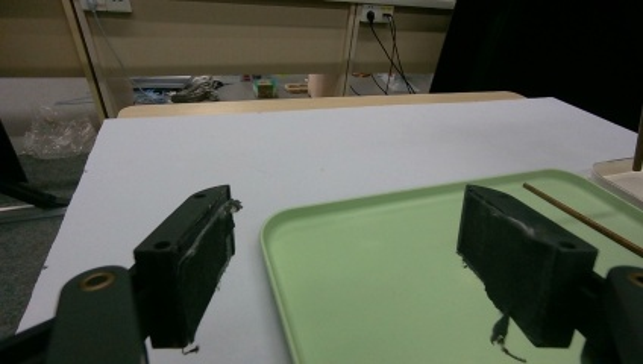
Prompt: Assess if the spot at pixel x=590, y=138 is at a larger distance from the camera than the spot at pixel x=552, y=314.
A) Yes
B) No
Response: A

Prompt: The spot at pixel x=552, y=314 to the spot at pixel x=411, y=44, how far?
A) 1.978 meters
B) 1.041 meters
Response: A

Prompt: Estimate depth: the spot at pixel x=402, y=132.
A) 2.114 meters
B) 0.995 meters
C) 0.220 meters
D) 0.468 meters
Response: D

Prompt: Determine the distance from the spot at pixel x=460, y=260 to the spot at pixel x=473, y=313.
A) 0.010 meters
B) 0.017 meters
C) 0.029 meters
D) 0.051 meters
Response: D

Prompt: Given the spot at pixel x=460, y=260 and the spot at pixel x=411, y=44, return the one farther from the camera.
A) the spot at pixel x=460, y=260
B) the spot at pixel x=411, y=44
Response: B

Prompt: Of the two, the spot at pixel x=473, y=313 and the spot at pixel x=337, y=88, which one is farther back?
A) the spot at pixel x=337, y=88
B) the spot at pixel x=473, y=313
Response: A

